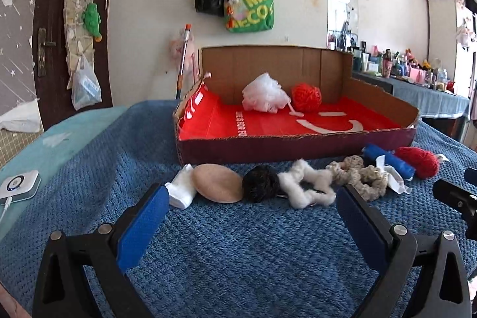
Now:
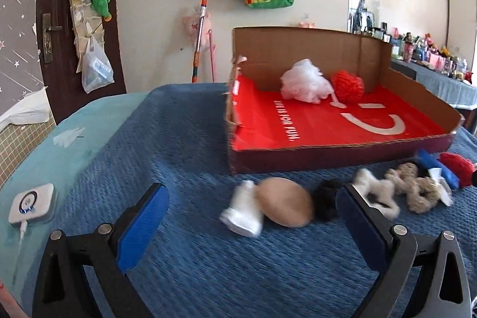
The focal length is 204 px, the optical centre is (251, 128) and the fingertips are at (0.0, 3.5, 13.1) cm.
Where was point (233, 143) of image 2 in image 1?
[178, 134]
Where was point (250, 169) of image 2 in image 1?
[196, 159]
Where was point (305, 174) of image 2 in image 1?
[245, 166]
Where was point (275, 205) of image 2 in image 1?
[206, 183]
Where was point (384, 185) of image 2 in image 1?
[321, 174]
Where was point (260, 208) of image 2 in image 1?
[193, 185]
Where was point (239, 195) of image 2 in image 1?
[178, 175]
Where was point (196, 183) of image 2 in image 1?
[150, 169]
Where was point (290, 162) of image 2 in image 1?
[229, 153]
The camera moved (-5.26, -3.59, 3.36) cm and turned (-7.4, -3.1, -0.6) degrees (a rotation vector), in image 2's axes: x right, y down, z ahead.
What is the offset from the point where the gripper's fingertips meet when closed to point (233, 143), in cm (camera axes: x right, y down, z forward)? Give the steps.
Match in image 1: (178, 134)
Lens distortion: too large to triangulate
Depth ≈ 19.1 cm
Right of the camera = (x − centre x) × depth ÷ focal length = (233 − 251) × 19.1 ÷ 204 = -1.7 cm
Down from the camera = (y − centre y) × depth ÷ focal length = (143 − 128) × 19.1 ÷ 204 = 1.4 cm
From the fingertips = (right, down, depth) − fingertips = (-1.7, 1.4, 19.1) − (0.0, 3.5, 13.1) = (-1.7, -2.1, 6.0) cm
Between the fingers? no
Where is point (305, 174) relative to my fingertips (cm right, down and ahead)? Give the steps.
Match in image 1: (245, 166)
Lens distortion: small
Without the rotation = (245, 166) rotated by (7.4, 3.1, 0.6) degrees = (256, 139)
Disparity in x = 256 − 305 = -49 px
Pixels from centre = 256 − 251 = 5 px
Depth = (focal length × move right − pixels from centre × move ahead) ÷ disparity = (204 × (-5.26) − 5 × 3.36) ÷ (-49) = (-1073.04 − 16.8) ÷ (-49) = -1089.84 ÷ (-49) = 22.2 cm
Right of the camera ≈ 6.2 cm
Down from the camera ≈ 5.3 cm
From the fingertips = (right, down, depth) − fingertips = (6.2, 5.3, 22.2) − (0.0, 3.5, 13.1) = (6.2, 1.8, 9.1) cm
Between the fingers? no
